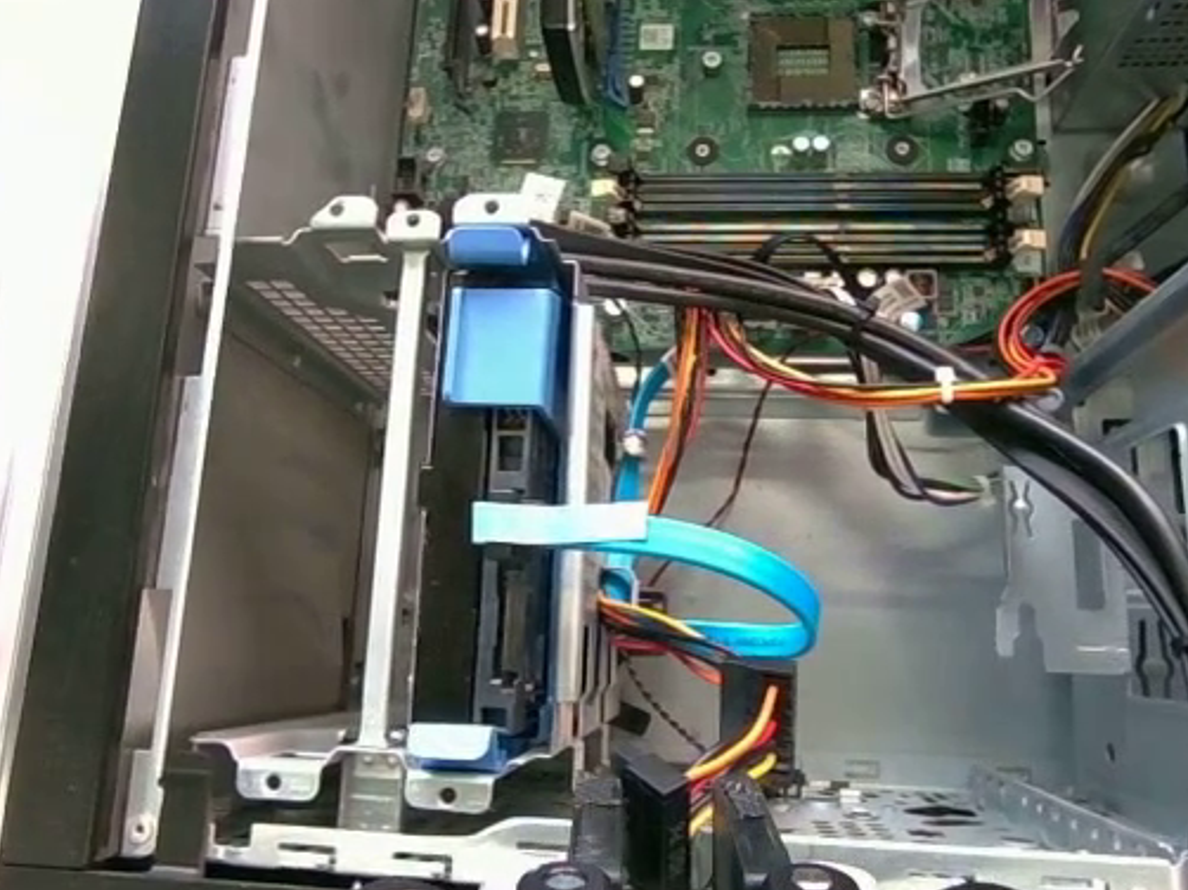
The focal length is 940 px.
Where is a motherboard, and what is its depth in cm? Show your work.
Pixel: (734, 60)
Opposite edges: (416, 59), (1034, 111)
Size in the image = sqrt((1034 - 416)^2 + (111 - 59)^2) = 620 px
True size ≈ 24.3 cm
Distance from the camera = focal length * true size / size in the image = 940 * 24.3 / 620 = 36.8 cm
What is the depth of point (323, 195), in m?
0.31
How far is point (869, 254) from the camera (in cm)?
33.9
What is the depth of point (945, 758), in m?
0.32
